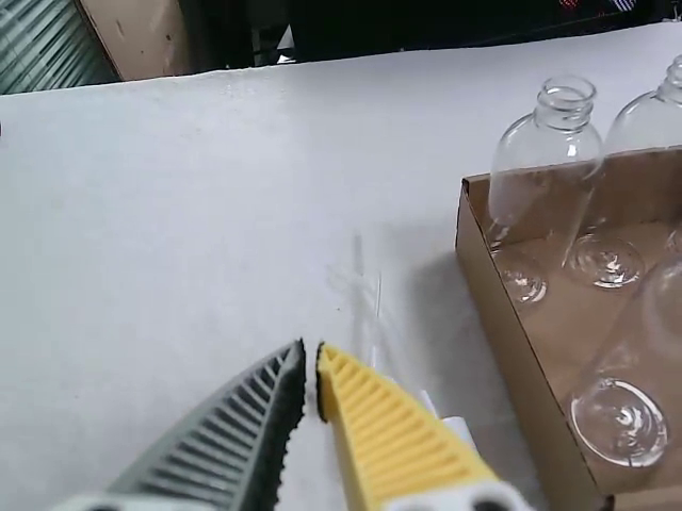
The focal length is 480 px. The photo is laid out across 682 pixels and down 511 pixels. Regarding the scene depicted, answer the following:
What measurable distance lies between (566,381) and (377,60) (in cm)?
30.9

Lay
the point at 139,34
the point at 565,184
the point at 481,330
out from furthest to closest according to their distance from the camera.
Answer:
the point at 139,34 > the point at 481,330 > the point at 565,184

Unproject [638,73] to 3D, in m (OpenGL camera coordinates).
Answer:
(0.224, 0.137, -0.361)

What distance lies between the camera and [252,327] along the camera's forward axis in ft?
0.804

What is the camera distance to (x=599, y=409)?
0.201 metres

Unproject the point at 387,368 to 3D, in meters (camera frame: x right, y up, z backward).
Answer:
(0.021, -0.052, -0.224)

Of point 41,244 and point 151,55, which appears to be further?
point 151,55

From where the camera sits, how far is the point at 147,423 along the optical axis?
218mm

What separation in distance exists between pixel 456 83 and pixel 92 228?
0.283 metres

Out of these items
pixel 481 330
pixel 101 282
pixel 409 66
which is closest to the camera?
pixel 481 330

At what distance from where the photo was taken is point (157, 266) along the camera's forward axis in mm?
277

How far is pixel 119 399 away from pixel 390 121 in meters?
0.250

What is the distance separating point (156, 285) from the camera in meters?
0.268

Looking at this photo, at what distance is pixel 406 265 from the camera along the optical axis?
26.2 centimetres

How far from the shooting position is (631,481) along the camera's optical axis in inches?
7.18

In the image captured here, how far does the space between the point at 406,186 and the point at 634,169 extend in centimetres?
12.3

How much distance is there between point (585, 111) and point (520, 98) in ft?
0.656

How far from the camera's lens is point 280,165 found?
32.8 cm

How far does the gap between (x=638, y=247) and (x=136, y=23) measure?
1.128m

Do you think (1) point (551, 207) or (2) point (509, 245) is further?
(2) point (509, 245)

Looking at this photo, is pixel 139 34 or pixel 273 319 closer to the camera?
pixel 273 319

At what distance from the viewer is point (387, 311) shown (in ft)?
0.800

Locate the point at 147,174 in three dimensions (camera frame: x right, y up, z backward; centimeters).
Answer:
(-13.4, 5.7, -33.4)
